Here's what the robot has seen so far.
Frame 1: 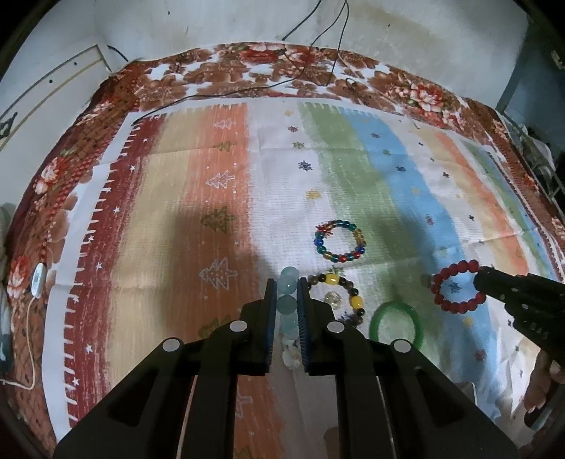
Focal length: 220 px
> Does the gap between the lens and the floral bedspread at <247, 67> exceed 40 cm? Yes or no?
Yes.
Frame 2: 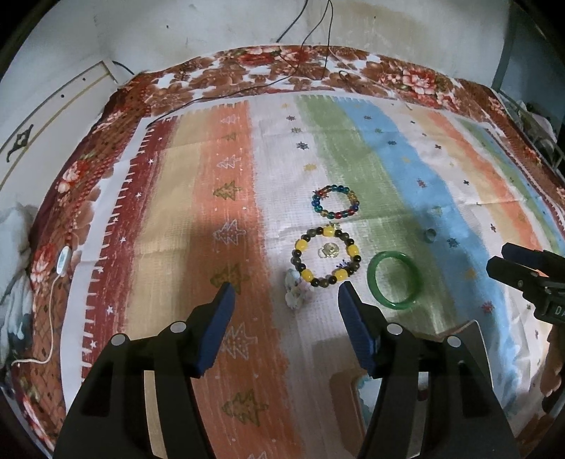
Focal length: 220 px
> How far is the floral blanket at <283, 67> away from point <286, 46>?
Close to 20 cm.
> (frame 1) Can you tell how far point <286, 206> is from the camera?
Roughly 28 cm.
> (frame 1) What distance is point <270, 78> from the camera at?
The camera is 52 cm from point <270, 78>.
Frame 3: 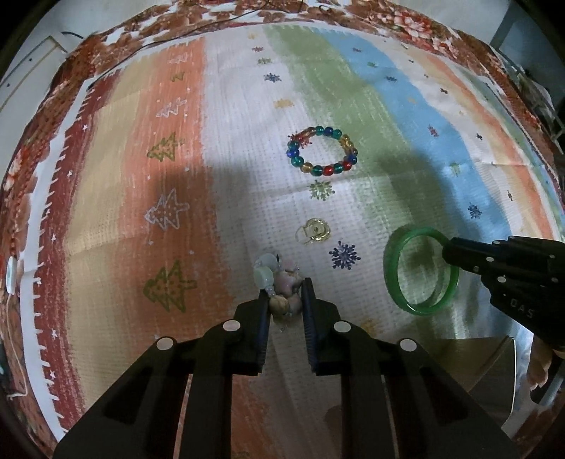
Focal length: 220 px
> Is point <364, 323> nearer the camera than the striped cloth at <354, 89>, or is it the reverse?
Point <364, 323>, I think.
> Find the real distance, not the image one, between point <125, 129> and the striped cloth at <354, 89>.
Just about 30 cm.
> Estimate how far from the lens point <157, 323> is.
Estimated at 13 cm.
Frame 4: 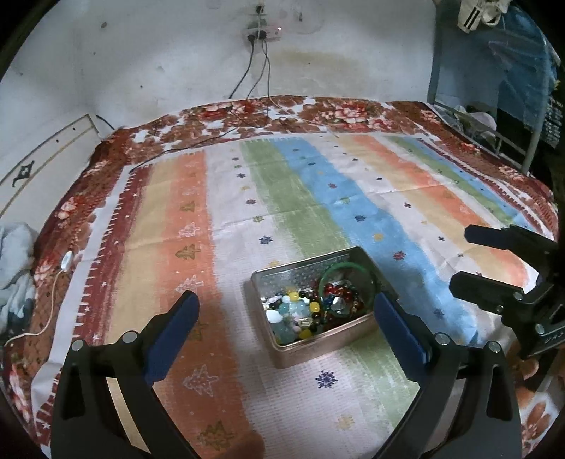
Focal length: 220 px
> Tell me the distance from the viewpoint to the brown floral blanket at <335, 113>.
92 cm.
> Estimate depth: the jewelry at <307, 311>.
Close to 26 cm.
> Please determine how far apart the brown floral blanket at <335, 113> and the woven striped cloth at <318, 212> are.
76 cm or so.
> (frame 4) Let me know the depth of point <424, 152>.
Point <424, 152> sits about 74 cm away.
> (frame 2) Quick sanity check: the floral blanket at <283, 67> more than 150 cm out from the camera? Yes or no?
No.
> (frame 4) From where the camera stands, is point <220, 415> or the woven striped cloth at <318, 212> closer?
Closer: point <220, 415>
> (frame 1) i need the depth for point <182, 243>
Looks like 24 cm.
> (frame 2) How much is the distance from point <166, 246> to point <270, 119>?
The distance is about 33 cm.
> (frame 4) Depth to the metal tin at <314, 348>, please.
Maybe 19 cm.
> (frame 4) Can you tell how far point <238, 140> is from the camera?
The camera is 70 cm from point <238, 140>.
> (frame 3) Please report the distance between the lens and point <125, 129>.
Somewhere near 19 cm.
